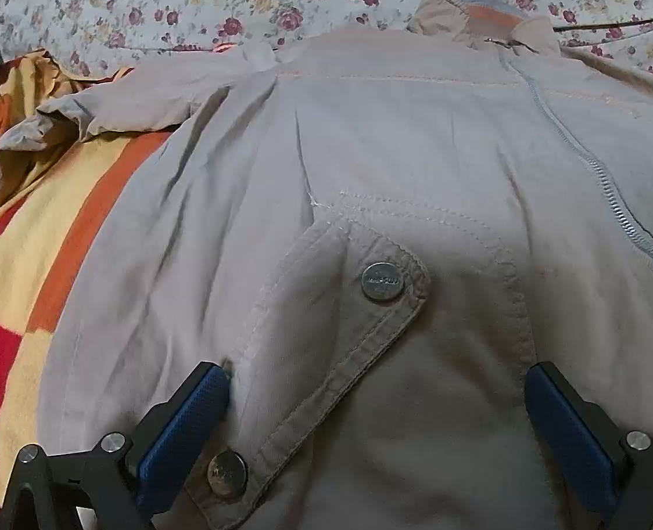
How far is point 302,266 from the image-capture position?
0.131 meters

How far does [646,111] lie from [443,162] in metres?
0.236

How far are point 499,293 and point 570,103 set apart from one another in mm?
193

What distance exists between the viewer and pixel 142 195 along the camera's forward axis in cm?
16.1

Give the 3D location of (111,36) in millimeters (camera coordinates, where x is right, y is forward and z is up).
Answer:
(-333, 376, 328)

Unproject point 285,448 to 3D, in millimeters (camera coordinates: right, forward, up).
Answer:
(-13, 94, -53)

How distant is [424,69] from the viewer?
24.4cm

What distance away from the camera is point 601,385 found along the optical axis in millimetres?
85

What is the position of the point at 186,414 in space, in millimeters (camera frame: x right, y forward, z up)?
(-37, 83, -38)

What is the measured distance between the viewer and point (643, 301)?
0.093 m

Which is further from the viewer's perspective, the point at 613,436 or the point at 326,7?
the point at 326,7

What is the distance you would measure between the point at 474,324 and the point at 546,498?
0.208ft

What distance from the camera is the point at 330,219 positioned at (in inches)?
5.60

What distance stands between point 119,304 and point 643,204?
23.7 cm

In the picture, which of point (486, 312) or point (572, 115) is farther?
point (572, 115)

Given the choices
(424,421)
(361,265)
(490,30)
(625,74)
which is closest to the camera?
(424,421)

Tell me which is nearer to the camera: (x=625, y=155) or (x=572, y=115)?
(x=625, y=155)

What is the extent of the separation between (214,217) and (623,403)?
171mm

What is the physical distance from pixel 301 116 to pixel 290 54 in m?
0.158

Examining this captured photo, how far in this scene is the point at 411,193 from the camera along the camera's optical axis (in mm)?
145

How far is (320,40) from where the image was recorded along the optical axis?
0.327m

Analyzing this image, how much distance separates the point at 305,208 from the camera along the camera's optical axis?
0.484ft

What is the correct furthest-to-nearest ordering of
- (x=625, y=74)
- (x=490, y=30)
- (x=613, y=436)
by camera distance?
1. (x=490, y=30)
2. (x=625, y=74)
3. (x=613, y=436)
